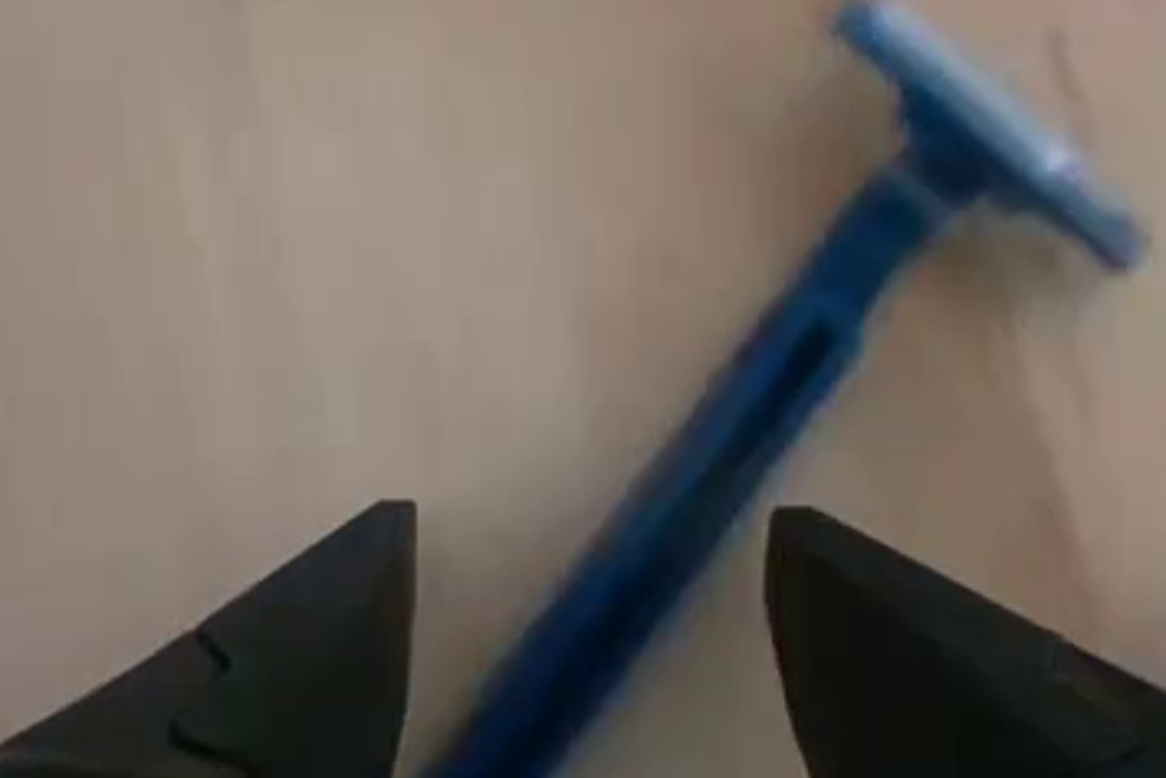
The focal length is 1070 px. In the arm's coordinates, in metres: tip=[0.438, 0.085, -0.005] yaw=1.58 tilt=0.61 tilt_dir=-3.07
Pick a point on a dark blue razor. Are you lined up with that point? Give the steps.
Dark blue razor: at (786, 389)
Spot straight below the gripper: (612, 550)
Offset right in the picture ≈ 0.020 m
Offset up in the picture ≈ 0.019 m
Picture right, in the arm's axes = (cos(yaw), sin(yaw)) = (cos(1.58), sin(1.58)) = (-0.009, 1.000)
Picture up, in the arm's axes = (-sin(yaw), cos(yaw)) = (-1.000, -0.009)
Move = offset right · picture right + offset up · picture up = 0.020 · (-0.009, 1.000) + 0.019 · (-1.000, -0.009) = (-0.019, 0.020) m
New position = tip + move = (0.438, 0.085) + (-0.019, 0.020) = (0.419, 0.105) m
Distance to move = √((-0.019)² + 0.020²) = 0.028 m
Lined up (within 0.02 m)? 0.028 ≥ 0.02, so no
